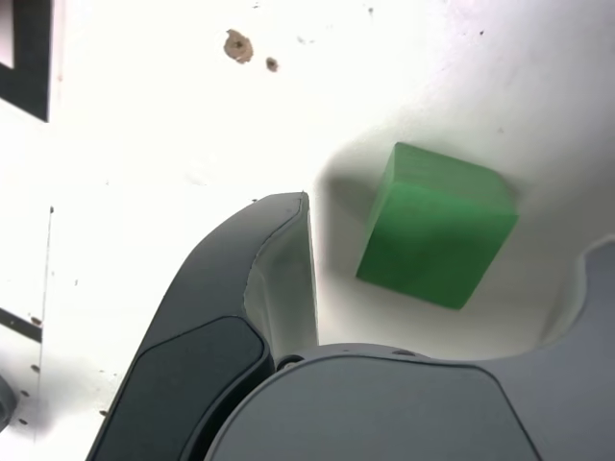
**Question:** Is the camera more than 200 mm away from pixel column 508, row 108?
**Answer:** no

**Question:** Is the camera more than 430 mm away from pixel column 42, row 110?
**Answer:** no

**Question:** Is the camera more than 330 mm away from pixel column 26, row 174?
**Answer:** no

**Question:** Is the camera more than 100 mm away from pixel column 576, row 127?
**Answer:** yes

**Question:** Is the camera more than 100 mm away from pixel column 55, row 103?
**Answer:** yes

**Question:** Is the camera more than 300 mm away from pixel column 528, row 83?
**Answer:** no

